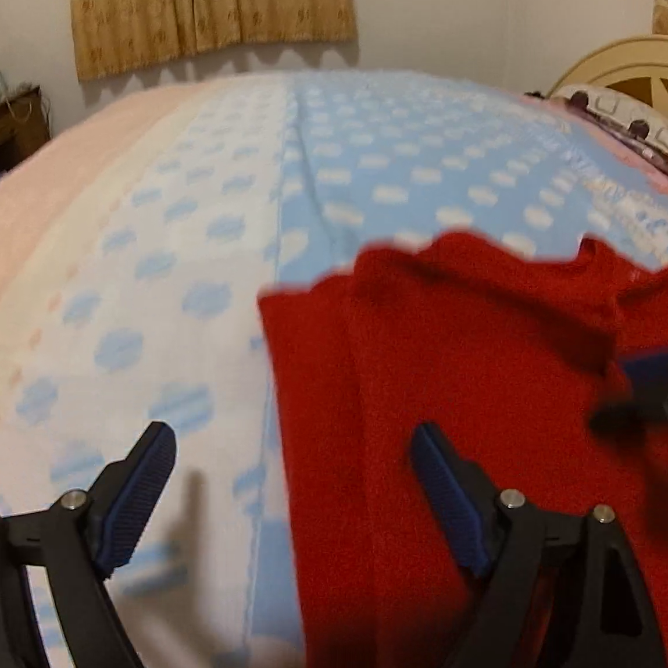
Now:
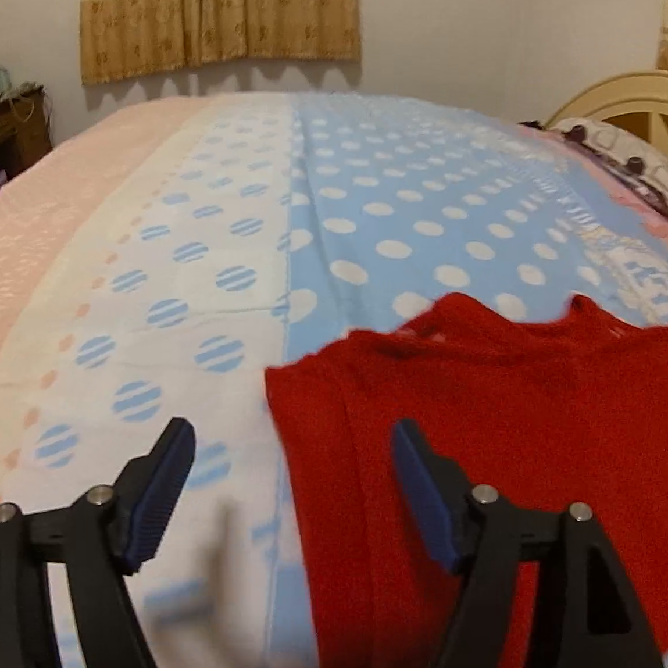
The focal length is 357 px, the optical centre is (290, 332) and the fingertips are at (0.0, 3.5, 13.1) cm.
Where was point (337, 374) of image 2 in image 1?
[334, 303]
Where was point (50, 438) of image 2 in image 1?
[33, 395]
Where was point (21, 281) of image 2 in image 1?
[13, 257]
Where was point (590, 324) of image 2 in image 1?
[604, 262]
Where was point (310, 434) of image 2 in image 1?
[299, 365]
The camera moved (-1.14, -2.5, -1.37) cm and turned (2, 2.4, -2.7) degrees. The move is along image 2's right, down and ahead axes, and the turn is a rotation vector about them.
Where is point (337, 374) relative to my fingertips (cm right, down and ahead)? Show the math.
In image 1: (334, 303)
Lens distortion: small
With the camera's turn undone = (334, 303) rotated by (-2, -2.4, 2.7) degrees = (320, 317)
Parallax in y = 317 - 374 = -57 px
Pixels from centre = 317 - 332 = -15 px
Depth = (focal length · move down - pixels from centre · move ahead) / parallax = (357 · (-2.5) - (-15) · (-1.37)) / (-57) = (-892.5 - 20.55) / (-57) = -913.05 / (-57) = 16.0 cm
Right of the camera = (x - centre x) · depth / focal length = (337 - 290) · 16.0 / 357 = 2.1 cm
Down from the camera = (y - centre y) · depth / focal length = (374 - 332) · 16.0 / 357 = 1.9 cm
From the fingertips = (right, down, depth) - fingertips = (2.1, 1.9, 16.0) - (0.0, 3.5, 13.1) = (2.1, -1.6, 2.9) cm
Is that point where the fingertips would close? no
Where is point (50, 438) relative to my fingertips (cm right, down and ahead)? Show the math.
In image 1: (33, 395)
Lens distortion: too large to triangulate
Depth ≈ 15.0 cm
Right of the camera ≈ -12.6 cm
Down from the camera ≈ 5.5 cm
From the fingertips = (right, down, depth) - fingertips = (-12.6, 5.5, 15.0) - (0.0, 3.5, 13.1) = (-12.6, 2.0, 1.9) cm
Is that point where the fingertips would close? no
